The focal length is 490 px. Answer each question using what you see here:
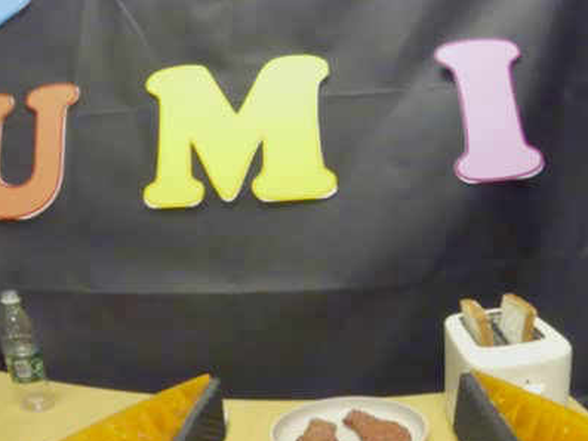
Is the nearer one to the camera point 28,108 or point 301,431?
point 301,431

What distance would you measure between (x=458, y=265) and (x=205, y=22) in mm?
718

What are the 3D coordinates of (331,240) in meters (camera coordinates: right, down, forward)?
(0.066, 0.041, 0.856)

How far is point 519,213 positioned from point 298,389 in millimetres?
564

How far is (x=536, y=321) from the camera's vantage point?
536 millimetres

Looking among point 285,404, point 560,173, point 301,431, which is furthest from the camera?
point 560,173

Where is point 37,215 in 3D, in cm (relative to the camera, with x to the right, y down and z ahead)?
(-51.2, -0.6, 85.4)

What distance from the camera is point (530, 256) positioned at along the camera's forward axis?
82.4 cm

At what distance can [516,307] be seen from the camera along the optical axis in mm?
552

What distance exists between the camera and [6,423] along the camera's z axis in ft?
1.920

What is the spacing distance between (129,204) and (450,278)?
617 mm

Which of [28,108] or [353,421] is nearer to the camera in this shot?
[353,421]

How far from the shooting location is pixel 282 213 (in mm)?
861

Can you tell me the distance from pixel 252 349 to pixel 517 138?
666mm

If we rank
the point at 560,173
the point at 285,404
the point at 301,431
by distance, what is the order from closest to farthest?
the point at 301,431 < the point at 285,404 < the point at 560,173

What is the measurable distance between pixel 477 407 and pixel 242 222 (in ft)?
2.482

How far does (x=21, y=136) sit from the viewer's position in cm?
85.3

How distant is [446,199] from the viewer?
2.737ft

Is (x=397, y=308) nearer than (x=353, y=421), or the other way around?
(x=353, y=421)

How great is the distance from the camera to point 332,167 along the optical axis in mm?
857

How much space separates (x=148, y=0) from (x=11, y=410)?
91.1 cm

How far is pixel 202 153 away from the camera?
862 mm

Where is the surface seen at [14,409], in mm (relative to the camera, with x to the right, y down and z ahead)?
(-480, 365, 643)
